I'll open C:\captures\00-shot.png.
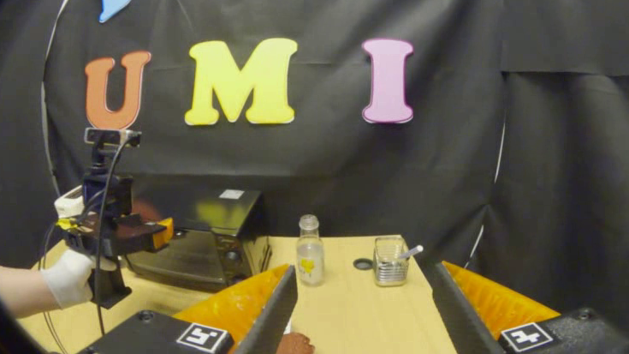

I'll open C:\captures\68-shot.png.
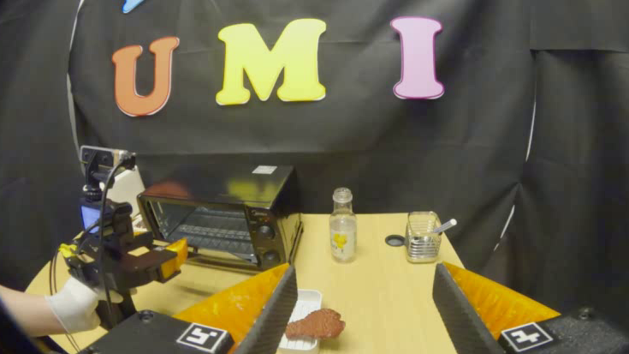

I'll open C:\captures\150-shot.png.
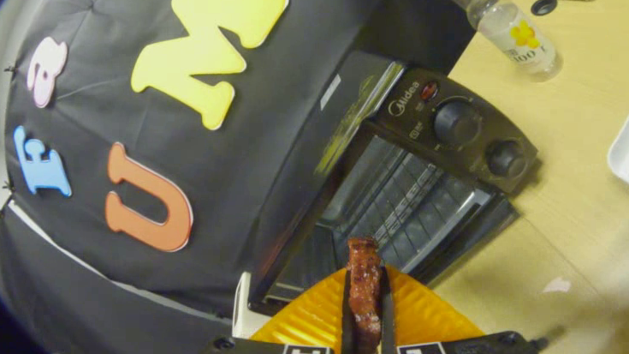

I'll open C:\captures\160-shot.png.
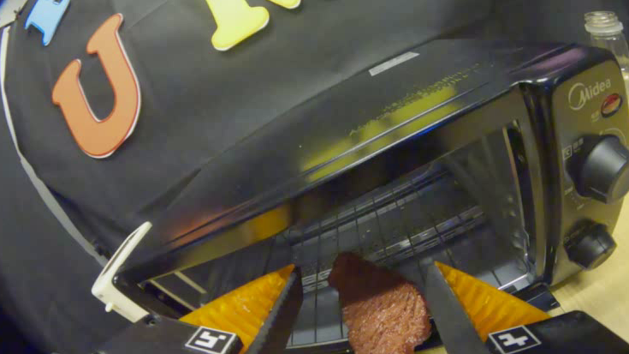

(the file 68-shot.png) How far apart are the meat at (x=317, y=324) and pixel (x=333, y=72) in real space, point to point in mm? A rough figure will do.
700
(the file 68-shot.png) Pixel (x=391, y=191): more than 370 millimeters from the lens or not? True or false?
True
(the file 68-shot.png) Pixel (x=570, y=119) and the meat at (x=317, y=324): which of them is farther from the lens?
pixel (x=570, y=119)
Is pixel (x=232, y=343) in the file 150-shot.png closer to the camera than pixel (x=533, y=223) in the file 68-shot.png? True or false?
True
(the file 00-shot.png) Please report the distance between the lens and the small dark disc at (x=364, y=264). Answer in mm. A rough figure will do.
617
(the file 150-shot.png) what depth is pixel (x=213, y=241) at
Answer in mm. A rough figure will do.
677
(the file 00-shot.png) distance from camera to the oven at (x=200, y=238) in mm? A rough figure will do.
466
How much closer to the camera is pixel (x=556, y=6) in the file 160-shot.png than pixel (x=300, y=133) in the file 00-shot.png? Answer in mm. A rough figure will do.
510
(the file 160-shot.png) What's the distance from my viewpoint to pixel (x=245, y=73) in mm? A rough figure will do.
428
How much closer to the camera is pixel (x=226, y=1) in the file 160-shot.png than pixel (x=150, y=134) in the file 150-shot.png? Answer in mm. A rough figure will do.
178
